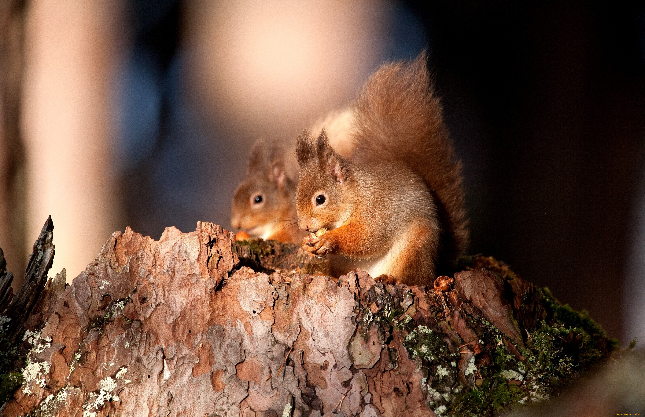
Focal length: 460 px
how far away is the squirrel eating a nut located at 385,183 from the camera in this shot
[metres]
0.370
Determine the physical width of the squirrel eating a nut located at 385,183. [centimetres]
13.2
